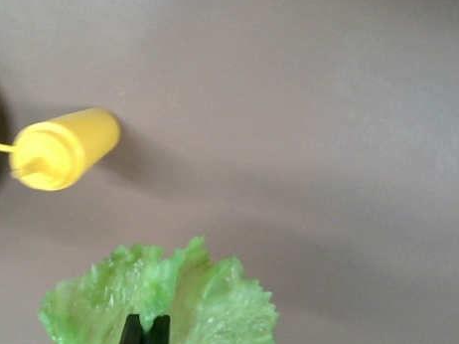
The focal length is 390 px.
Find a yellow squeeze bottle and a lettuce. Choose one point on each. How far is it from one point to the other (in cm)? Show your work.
Yellow squeeze bottle: pixel (52, 151), depth ≈ 25.0 cm
Lettuce: pixel (223, 315), depth ≈ 17.3 cm
Offset in the image plane ≈ 13.1 cm
Depth offset = 25.0 - 17.3 = 7.7 cm
Straight-line distance = sqrt(offset in the image plane^2 + depth offset^2) = sqrt(13.1^2 + 7.7^2) = 15.2 cm
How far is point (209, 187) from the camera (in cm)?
40.3
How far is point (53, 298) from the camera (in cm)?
17.3
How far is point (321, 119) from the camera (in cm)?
37.6
